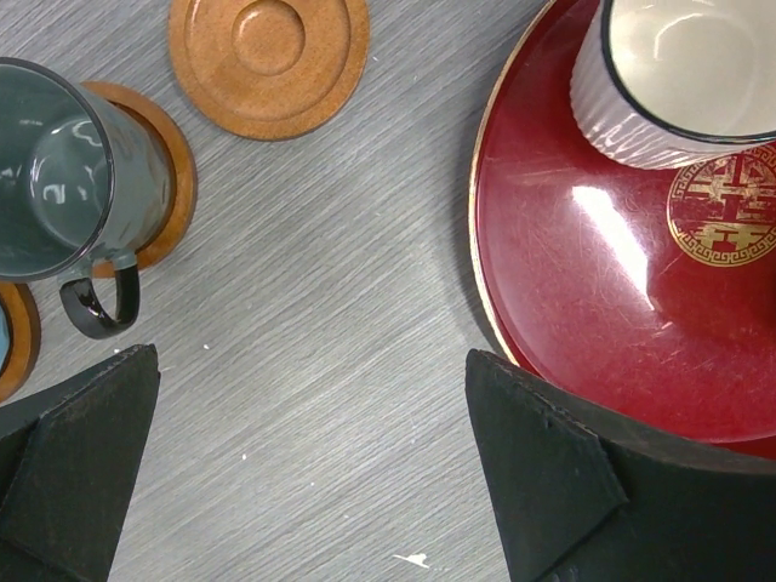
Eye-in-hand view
How far sideways must you move the gripper to be aligned with the gold emblem near 732,205? Report lengths in centimetres. Answer: Right: 23.3 cm
How much approach distance remains between the fingertips and the gold emblem near 732,205? Report lengths in centimetres. Answer: Roughly 14.1 cm
